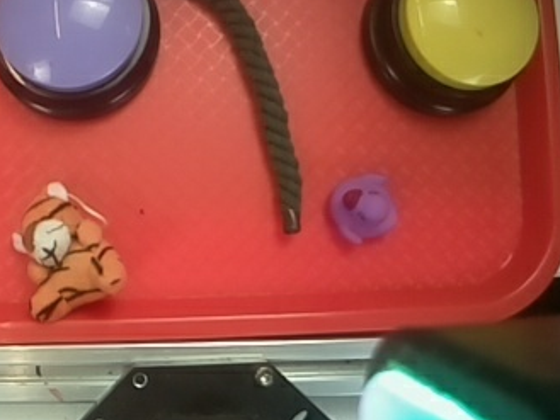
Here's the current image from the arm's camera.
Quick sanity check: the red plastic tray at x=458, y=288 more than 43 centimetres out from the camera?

No.

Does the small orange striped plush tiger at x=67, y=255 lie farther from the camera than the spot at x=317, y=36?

No.

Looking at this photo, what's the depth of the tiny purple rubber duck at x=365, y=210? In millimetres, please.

298 millimetres.

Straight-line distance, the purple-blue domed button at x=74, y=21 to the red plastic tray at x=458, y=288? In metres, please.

0.244 metres.

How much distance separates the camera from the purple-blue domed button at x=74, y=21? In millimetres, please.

252 millimetres.

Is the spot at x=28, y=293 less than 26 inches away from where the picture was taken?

Yes.

